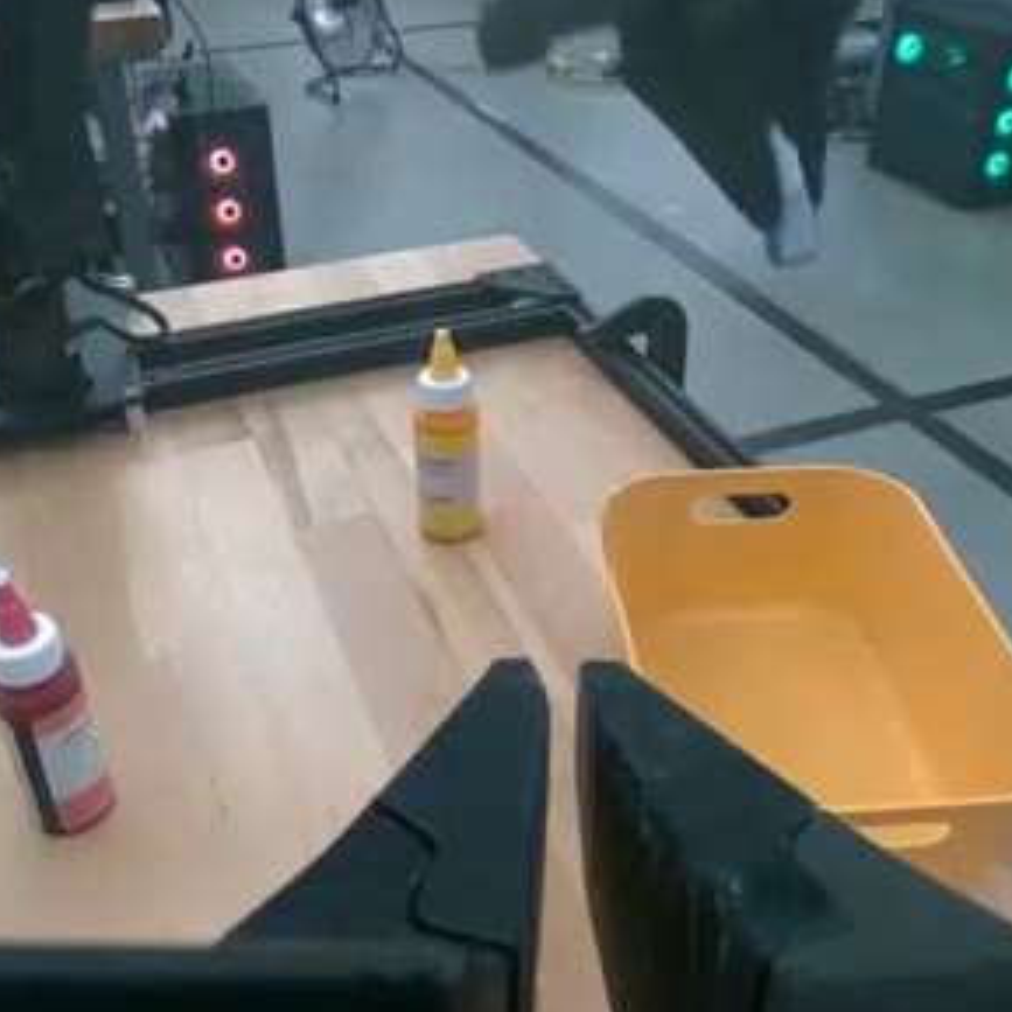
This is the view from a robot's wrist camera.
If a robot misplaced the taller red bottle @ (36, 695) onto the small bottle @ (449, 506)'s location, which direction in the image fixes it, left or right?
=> left
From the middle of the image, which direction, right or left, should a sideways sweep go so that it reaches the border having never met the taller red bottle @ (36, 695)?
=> right
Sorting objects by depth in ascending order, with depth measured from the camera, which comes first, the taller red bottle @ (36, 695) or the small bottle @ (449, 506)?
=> the taller red bottle
